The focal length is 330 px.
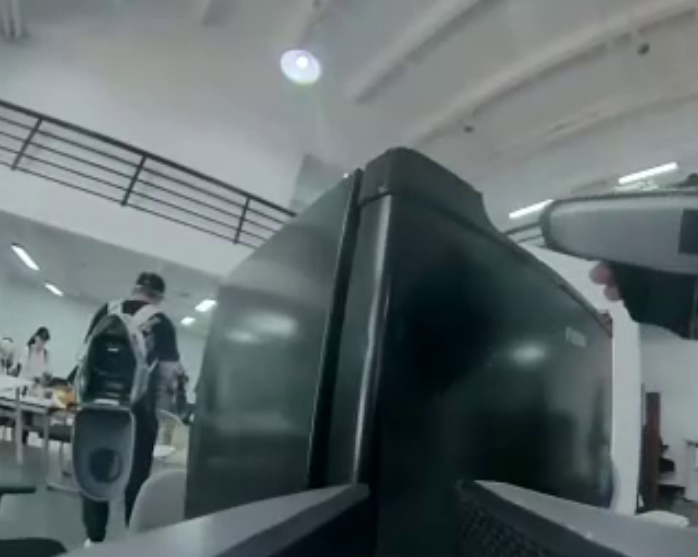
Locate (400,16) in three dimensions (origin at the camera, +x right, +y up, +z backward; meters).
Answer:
(0.569, 3.788, -4.163)

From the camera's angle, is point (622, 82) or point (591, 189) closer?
point (622, 82)

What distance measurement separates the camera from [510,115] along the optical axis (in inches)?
198.60

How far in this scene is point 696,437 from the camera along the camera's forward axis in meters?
2.264

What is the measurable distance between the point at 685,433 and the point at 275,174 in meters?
6.629

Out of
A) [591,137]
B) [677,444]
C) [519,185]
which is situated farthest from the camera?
[519,185]

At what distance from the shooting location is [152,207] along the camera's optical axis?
4105 mm

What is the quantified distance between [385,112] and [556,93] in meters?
2.964

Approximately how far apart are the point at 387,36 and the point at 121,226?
14.515 feet

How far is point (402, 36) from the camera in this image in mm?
4419

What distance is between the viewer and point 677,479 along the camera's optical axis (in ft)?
7.473

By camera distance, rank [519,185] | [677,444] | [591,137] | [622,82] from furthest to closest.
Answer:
[519,185] → [591,137] → [622,82] → [677,444]

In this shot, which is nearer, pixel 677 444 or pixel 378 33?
pixel 677 444

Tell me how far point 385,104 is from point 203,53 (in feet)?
9.945

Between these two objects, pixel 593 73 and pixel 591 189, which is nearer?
pixel 593 73

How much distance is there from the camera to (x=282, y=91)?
5.130 metres

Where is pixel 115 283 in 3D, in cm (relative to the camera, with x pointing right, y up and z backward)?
(-336.6, -1.1, -448.9)

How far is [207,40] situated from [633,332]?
633.8cm

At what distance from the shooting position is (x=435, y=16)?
12.979ft

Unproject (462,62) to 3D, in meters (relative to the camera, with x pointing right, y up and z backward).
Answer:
(1.606, 3.435, -4.575)

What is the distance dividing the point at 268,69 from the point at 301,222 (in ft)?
19.474

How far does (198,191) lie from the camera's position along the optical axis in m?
4.423

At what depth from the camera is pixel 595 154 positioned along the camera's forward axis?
492.9cm
